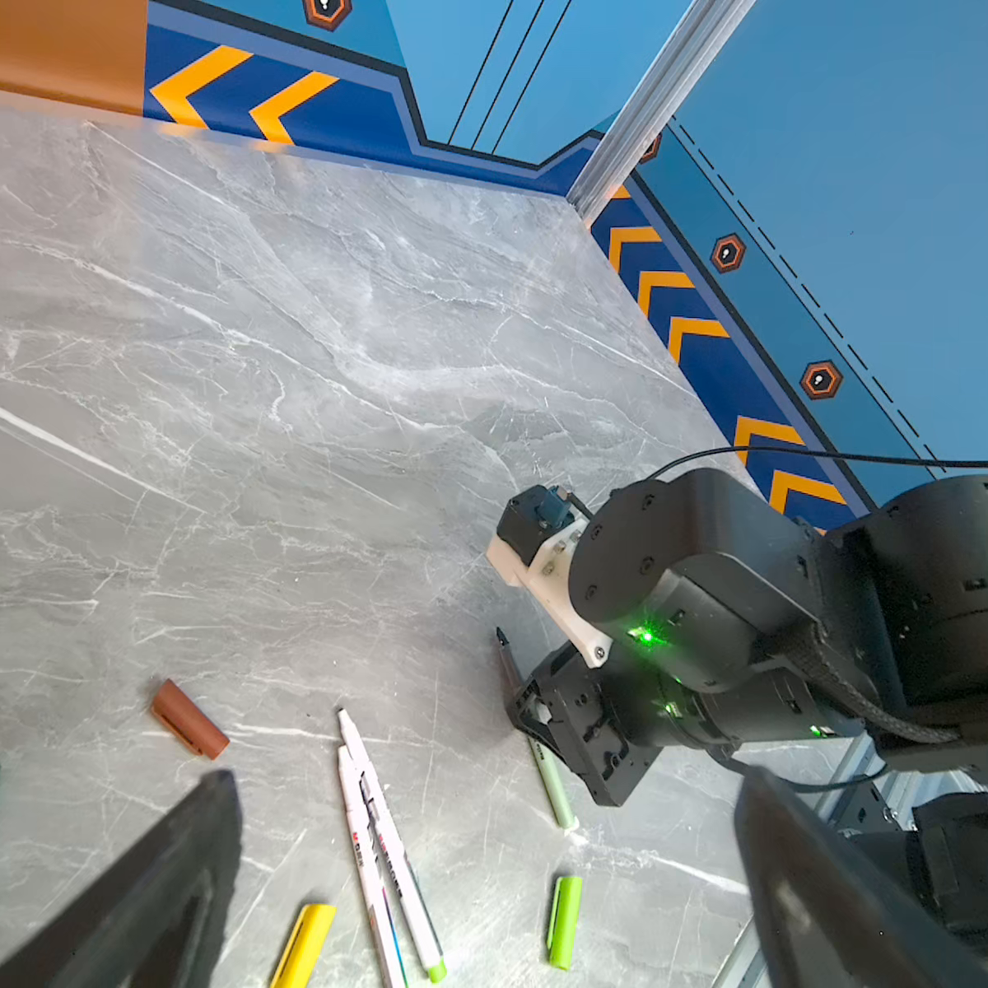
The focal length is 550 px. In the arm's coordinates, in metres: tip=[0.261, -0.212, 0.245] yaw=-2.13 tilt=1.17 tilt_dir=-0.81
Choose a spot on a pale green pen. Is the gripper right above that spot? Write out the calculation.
Pale green pen: at (557, 794)
Where the gripper would land: (233, 880)
Gap right in the picture ~ 0.182 m
Gap up in the picture ~ 0.045 m
Picture right, in the arm's axes = (cos(yaw), sin(yaw)) = (cos(-2.13), sin(-2.13)) = (-0.531, -0.848)
Picture up, in the arm's axes = (-sin(yaw), cos(yaw)) = (0.848, -0.531)
Move = gap right * picture right + gap up * picture up = 0.182 * (-0.531, -0.848) + 0.045 * (0.848, -0.531) = (-0.058, -0.178) m
New position = tip + move = (0.261, -0.212) + (-0.058, -0.178) = (0.203, -0.390) m
Length of the move = sqrt((-0.058)**2 + (-0.178)**2) = 0.187 m
Lined up (within 0.02 m)? 0.187 >= 0.02, so no
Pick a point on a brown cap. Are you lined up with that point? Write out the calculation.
Brown cap: at (174, 708)
Where the gripper would land: (233, 880)
Gap right in the picture ~ -0.045 m
Gap up in the picture ~ 0.063 m
Picture right, in the arm's axes = (cos(yaw), sin(yaw)) = (cos(-2.13), sin(-2.13)) = (-0.531, -0.848)
Picture up, in the arm's axes = (-sin(yaw), cos(yaw)) = (0.848, -0.531)
Move = gap right * picture right + gap up * picture up = -0.045 * (-0.531, -0.848) + 0.063 * (0.848, -0.531) = (0.077, 0.005) m
New position = tip + move = (0.261, -0.212) + (0.077, 0.005) = (0.338, -0.207) m
Length of the move = sqrt(0.077**2 + 0.005**2) = 0.077 m
Lined up (within 0.02 m)? 0.077 >= 0.02, so no
